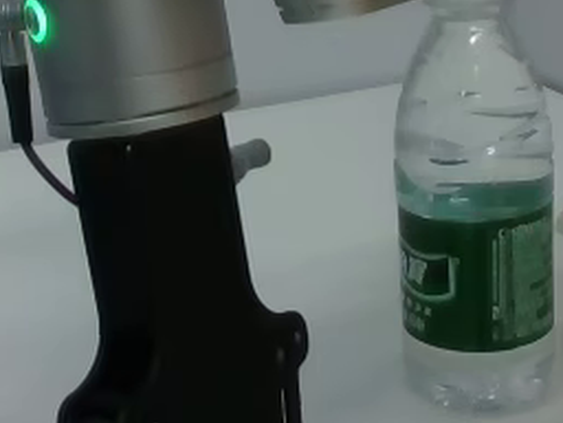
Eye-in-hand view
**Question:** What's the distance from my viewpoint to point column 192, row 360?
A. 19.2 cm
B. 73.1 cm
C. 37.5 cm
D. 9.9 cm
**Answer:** C.

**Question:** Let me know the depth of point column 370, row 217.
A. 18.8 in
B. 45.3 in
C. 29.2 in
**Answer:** C.

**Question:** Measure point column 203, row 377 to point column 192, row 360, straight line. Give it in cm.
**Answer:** 0.7 cm

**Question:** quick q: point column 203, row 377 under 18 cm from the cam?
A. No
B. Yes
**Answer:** A.

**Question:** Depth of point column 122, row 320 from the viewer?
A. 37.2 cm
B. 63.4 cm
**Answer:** A.

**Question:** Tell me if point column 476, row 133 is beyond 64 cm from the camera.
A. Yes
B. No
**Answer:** B.

